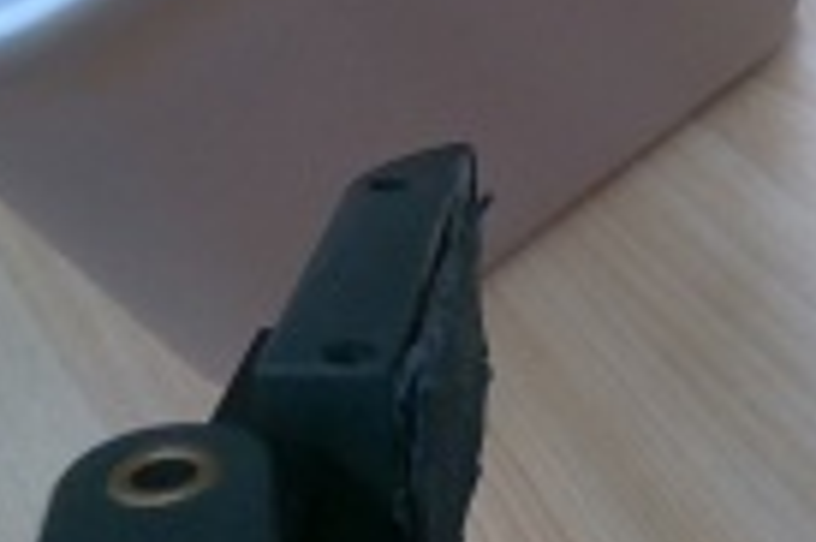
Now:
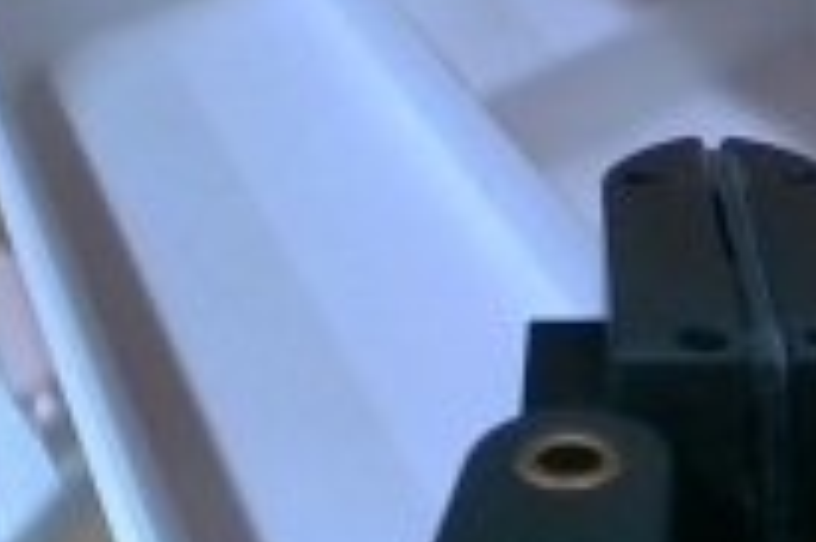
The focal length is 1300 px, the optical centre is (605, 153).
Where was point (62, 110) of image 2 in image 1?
out of view
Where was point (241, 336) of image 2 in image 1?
out of view
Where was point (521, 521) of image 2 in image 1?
on the gripper
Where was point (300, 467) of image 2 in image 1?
out of view
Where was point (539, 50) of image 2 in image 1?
out of view
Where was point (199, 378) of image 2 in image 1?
out of view
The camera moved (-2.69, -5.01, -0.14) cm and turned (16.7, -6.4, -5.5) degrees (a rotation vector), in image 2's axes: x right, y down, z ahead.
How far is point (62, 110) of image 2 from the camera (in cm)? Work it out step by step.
In image 1: out of view, so can't triangulate
Depth by eye: about 27.8 cm
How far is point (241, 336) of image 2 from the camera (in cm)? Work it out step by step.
In image 1: out of view, so can't triangulate
Depth by eye: about 22.8 cm
